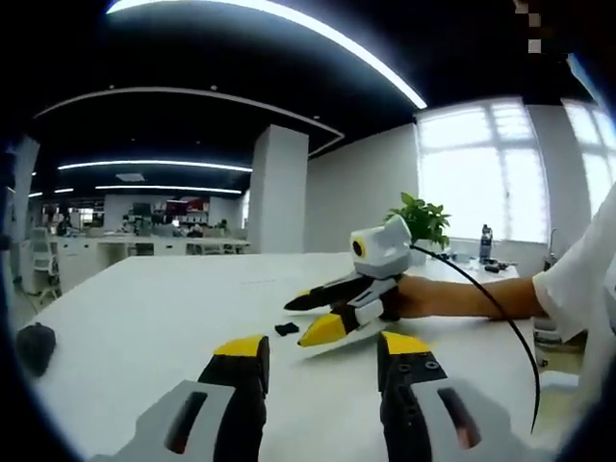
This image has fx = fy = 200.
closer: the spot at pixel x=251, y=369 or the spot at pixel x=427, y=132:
The spot at pixel x=251, y=369
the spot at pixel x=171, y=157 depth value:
343 cm
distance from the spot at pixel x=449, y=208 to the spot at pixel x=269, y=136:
287 cm
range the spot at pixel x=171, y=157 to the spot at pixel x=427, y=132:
495 cm
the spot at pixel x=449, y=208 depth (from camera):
210 cm
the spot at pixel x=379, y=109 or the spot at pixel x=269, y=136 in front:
The spot at pixel x=379, y=109
